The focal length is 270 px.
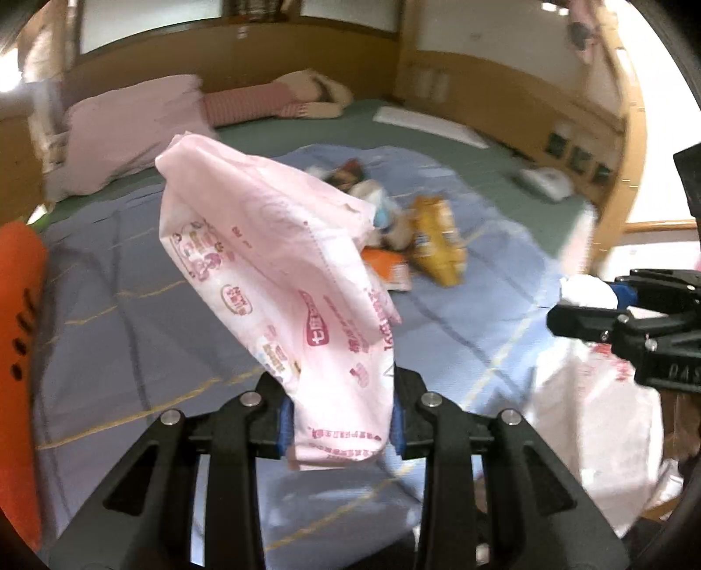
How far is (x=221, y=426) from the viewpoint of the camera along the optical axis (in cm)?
6.3

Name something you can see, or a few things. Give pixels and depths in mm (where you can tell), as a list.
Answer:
- tissue (585,294)
- pink printed plastic wrapper (281,281): 83 mm
- white plastic bag (587,430)

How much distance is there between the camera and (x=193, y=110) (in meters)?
0.638

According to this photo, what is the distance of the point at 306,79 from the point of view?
888 millimetres

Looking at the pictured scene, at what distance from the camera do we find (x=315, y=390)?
3.20 inches

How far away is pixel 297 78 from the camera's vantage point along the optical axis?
2.908ft

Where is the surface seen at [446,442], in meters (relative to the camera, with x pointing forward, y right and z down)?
(0.057, 0.027, 0.041)

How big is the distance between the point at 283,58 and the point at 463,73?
38.58 inches

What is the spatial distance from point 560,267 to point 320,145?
2.095ft

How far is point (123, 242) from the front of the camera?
340 millimetres

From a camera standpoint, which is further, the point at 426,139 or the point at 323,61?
the point at 323,61

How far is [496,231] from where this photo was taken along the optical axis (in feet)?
1.475

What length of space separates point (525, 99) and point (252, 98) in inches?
49.84

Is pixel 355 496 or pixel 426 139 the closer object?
pixel 355 496

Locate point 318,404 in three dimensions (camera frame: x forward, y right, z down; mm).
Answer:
(81, -7, 39)

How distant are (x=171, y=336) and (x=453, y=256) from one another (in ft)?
1.136

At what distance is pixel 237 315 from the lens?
8.1cm

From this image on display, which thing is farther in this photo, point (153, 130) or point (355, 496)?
point (153, 130)
